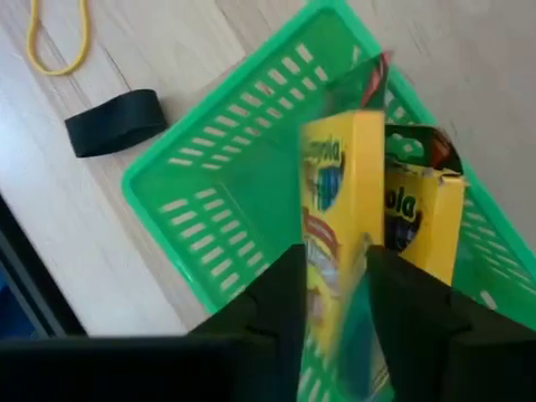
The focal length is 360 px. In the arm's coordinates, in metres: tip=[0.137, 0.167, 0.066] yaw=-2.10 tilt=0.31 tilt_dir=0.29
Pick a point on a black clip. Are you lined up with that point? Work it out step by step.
Black clip: at (116, 121)
Where the gripper would land: (341, 261)
Gap right in the image ≈ -0.126 m
Gap up in the image ≈ 0.047 m
Image right, in the arm's axes = (cos(yaw), sin(yaw)) = (cos(-2.10), sin(-2.10)) = (-0.505, -0.863)
Image up, in the arm's axes = (-sin(yaw), cos(yaw)) = (0.863, -0.505)
Move = gap right * image right + gap up * image up = -0.126 * (-0.505, -0.863) + 0.047 * (0.863, -0.505) = (0.104, 0.085) m
New position = tip + move = (0.137, 0.167) + (0.104, 0.085) = (0.241, 0.252) m
Length of the move = sqrt(0.104^2 + 0.085^2) = 0.134 m
Lined up (within 0.02 m)? 0.134 >= 0.02, so no
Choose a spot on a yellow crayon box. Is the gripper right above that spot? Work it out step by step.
Yellow crayon box: at (335, 191)
Where the gripper would land: (341, 261)
Gap right in the image ≈ -0.003 m
Gap up in the image ≈ 0.020 m
Image right, in the arm's axes = (cos(yaw), sin(yaw)) = (cos(-2.10), sin(-2.10)) = (-0.505, -0.863)
Image up, in the arm's axes = (-sin(yaw), cos(yaw)) = (0.863, -0.505)
Move = gap right * image right + gap up * image up = -0.003 * (-0.505, -0.863) + 0.020 * (0.863, -0.505) = (0.019, -0.008) m
New position = tip + move = (0.137, 0.167) + (0.019, -0.008) = (0.156, 0.159) m
Length of the move = sqrt(0.019^2 + (-0.008)^2) = 0.021 m
Lined up (within 0.02 m)? 0.021 >= 0.02, so no
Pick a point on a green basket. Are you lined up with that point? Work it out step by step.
Green basket: at (230, 145)
Where the gripper would land: (341, 261)
Gap right in the image ≈ -0.062 m
Gap up in the image ≈ 0.034 m
Image right, in the arm's axes = (cos(yaw), sin(yaw)) = (cos(-2.10), sin(-2.10)) = (-0.505, -0.863)
Image up, in the arm's axes = (-sin(yaw), cos(yaw)) = (0.863, -0.505)
Move = gap right * image right + gap up * image up = -0.062 * (-0.505, -0.863) + 0.034 * (0.863, -0.505) = (0.061, 0.036) m
New position = tip + move = (0.137, 0.167) + (0.061, 0.036) = (0.198, 0.203) m
Length of the move = sqrt(0.061^2 + 0.036^2) = 0.071 m
Lined up (within 0.02 m)? 0.071 >= 0.02, so no
